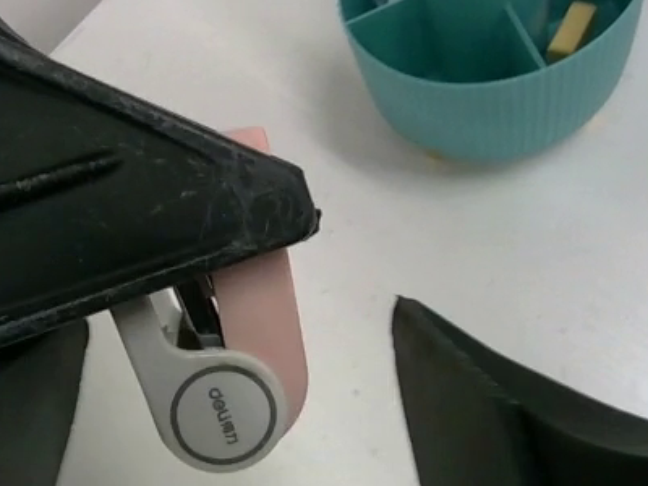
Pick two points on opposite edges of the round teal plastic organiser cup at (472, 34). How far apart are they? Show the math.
True size ≈ 12.8 cm
Opposite edges: (356, 56), (641, 3)
Apparent size = √((641 − 356)² + (56 − 3)²) = 290 px
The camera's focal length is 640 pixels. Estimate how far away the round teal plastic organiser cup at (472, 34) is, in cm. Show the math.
Distance from the camera = focal length × true size ÷ apparent size = 640 × 12.8 ÷ 290 = 28.2 cm
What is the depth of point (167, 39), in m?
0.512
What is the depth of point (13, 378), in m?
0.106
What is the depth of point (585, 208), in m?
0.343
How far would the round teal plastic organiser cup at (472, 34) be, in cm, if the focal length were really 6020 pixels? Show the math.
Distance from the camera = focal length × true size ÷ apparent size = 6020 × 12.8 ÷ 290 = 265.7 cm
